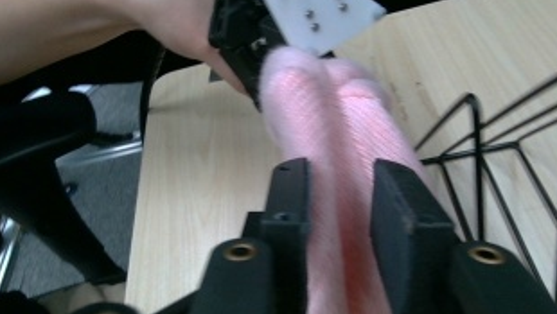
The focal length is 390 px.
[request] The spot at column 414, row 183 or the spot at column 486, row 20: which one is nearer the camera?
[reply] spot at column 414, row 183
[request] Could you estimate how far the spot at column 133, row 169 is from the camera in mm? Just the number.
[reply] 1326
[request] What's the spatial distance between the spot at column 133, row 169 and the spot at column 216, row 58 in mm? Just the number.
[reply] 1168
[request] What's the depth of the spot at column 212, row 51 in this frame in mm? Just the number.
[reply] 244
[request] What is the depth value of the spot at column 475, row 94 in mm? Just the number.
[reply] 344
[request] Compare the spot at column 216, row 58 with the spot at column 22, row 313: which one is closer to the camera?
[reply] spot at column 216, row 58
